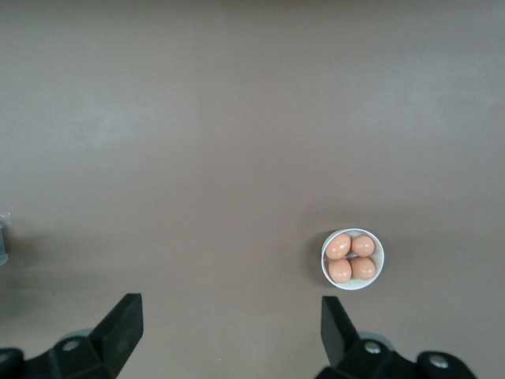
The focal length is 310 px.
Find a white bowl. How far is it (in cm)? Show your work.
Location: (355, 283)
Opposite edges: (321, 259), (383, 259)
Span in pixels = 383 − 321 = 62 px
Real span ≈ 11.6 cm
Depth = focal length × real span ÷ span in pixels = 310 × 11.6 ÷ 62 = 58.0 cm
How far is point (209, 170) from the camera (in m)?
0.58
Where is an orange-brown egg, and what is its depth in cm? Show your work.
Location: (339, 268)
Opposite edges: (337, 260), (343, 283)
Span in pixels = √((343 − 337)² + (283 − 260)²) = 24 px
Real span ≈ 4.3 cm
Depth = focal length × real span ÷ span in pixels = 310 × 4.3 ÷ 24 = 55.5 cm
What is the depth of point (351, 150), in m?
0.59
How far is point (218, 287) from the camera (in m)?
0.61
